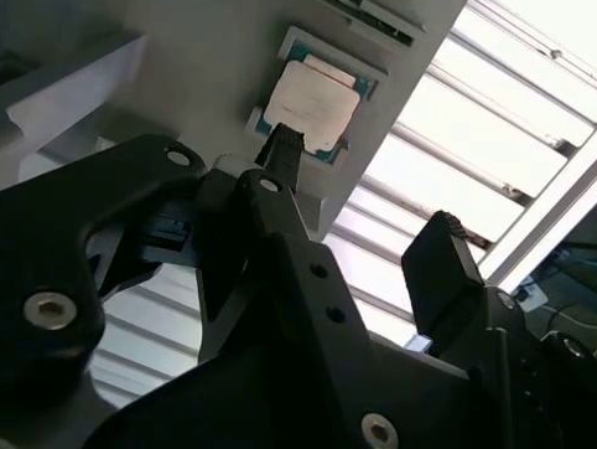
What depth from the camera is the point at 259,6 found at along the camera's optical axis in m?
0.25

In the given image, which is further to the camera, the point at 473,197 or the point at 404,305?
the point at 404,305

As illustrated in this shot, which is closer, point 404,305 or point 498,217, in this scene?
point 498,217

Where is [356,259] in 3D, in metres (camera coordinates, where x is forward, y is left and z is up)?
(0.337, -0.040, -0.024)

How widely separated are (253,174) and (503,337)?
0.214 ft

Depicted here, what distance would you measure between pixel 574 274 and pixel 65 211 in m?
1.39

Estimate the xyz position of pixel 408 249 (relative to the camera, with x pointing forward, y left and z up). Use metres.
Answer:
(0.157, -0.036, -0.008)

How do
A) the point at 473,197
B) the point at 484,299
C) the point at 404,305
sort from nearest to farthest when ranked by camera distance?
the point at 484,299 < the point at 473,197 < the point at 404,305

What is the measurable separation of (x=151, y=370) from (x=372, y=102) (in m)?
0.29

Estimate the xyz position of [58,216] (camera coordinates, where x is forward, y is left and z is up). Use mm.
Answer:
(80, 38, 1)

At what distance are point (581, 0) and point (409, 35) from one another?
0.10m

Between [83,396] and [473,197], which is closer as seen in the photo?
[83,396]

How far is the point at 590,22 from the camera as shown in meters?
0.25

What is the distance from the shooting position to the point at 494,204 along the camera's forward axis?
1.003 feet

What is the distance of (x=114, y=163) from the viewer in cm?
9.8

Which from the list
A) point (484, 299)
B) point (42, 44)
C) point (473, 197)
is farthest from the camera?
point (473, 197)

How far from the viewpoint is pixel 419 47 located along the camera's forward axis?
253mm

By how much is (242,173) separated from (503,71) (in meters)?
0.20

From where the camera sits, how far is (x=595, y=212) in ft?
3.86

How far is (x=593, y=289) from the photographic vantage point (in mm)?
1253

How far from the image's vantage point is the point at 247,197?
10.9 centimetres

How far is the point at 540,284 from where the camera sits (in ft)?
4.21

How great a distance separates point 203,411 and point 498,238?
0.29m
